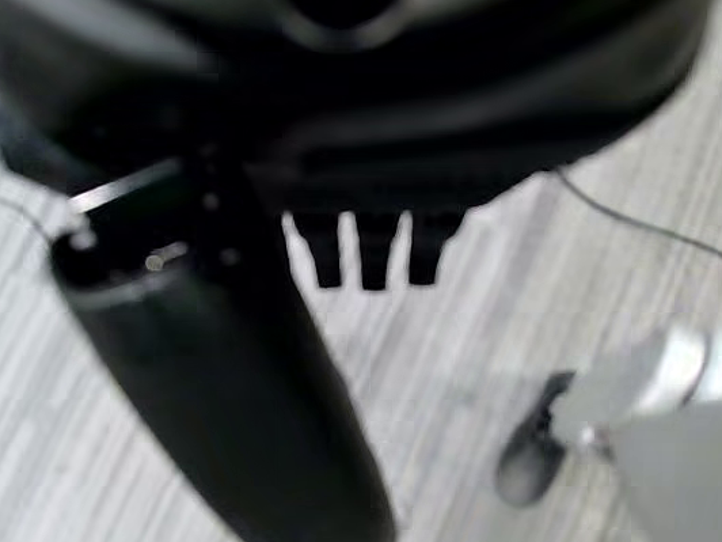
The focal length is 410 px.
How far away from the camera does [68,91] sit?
52 millimetres

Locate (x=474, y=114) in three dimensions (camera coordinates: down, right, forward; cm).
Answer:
(-2.3, 1.7, 6.4)

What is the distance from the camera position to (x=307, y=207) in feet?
0.284

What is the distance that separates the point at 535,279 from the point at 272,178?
0.605 metres

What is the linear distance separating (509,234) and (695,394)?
402 mm

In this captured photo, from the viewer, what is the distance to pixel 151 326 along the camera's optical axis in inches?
2.03

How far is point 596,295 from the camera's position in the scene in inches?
23.21

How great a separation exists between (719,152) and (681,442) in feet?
2.112

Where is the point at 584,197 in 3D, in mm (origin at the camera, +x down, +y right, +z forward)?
(-109, 334, 623)

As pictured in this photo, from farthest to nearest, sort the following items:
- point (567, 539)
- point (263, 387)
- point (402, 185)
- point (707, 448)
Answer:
point (567, 539) → point (707, 448) → point (402, 185) → point (263, 387)

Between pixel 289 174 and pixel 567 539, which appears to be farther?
pixel 567 539

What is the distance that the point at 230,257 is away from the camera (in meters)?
0.054

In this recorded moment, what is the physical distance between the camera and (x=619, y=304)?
22.84 inches

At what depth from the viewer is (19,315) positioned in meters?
0.747

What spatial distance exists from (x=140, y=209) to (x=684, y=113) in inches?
32.28

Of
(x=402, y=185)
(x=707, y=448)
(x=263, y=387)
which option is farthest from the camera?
(x=707, y=448)

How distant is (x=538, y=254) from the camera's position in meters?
0.620

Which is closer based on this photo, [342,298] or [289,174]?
[289,174]

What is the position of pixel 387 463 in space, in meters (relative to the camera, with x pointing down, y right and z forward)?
(0.286, 0.038, 0.589)

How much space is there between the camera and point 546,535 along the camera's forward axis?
0.520m

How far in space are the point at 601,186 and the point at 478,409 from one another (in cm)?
38.4

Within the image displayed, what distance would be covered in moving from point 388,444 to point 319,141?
1.977ft

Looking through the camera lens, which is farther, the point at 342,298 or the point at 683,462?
the point at 342,298
